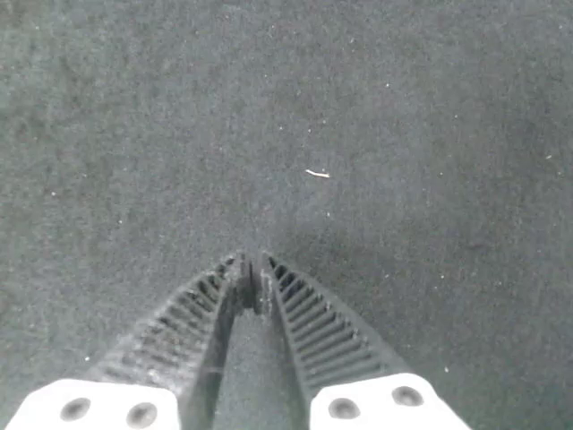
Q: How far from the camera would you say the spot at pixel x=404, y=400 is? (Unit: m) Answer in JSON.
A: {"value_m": 0.078}
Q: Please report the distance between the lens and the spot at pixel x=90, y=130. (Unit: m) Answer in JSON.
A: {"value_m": 0.149}
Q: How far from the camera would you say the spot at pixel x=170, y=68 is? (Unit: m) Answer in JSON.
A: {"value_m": 0.151}
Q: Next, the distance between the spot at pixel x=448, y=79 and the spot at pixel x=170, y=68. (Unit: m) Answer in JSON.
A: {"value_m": 0.102}
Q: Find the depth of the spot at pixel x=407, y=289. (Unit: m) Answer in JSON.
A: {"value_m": 0.140}
